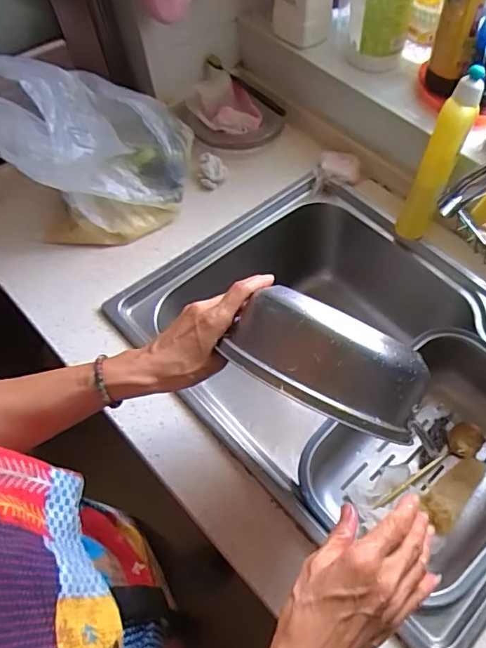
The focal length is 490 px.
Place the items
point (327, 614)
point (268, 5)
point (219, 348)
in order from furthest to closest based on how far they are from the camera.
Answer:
point (268, 5) > point (219, 348) > point (327, 614)

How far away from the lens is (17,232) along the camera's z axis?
0.879 metres

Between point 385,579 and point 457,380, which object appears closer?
point 385,579

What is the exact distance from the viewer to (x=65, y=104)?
2.175 ft

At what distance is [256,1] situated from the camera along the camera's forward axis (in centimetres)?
88.8

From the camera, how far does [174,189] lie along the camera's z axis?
0.810m

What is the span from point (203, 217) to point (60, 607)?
605mm

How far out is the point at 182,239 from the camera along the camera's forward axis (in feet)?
2.648

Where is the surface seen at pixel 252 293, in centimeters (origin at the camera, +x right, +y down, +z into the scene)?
(1.2, -2.9, 47.5)

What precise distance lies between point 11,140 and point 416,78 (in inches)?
24.64

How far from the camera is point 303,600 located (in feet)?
1.068

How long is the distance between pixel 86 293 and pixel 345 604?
587 millimetres

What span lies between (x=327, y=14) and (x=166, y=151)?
338 millimetres

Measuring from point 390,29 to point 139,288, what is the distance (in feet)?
1.846

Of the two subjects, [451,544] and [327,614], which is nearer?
[327,614]

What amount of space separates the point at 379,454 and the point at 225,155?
0.580 metres

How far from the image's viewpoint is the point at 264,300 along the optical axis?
1.466 feet

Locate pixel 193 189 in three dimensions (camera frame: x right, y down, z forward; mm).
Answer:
(-79, -236, 888)

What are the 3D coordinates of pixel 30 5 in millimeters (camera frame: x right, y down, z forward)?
(-362, -557, 931)

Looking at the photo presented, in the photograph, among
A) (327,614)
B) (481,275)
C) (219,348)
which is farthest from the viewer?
(481,275)

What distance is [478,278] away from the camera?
0.720 metres

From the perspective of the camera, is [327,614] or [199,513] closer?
[327,614]

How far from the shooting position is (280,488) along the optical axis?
591mm
